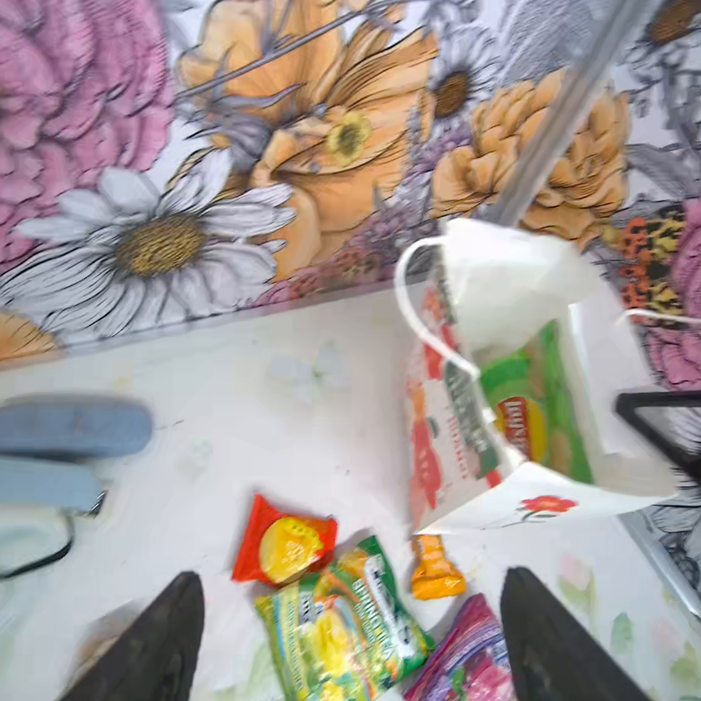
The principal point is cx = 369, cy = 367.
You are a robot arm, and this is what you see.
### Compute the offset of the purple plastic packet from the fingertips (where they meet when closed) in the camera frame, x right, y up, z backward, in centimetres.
[10.8, -26.2, -32.0]

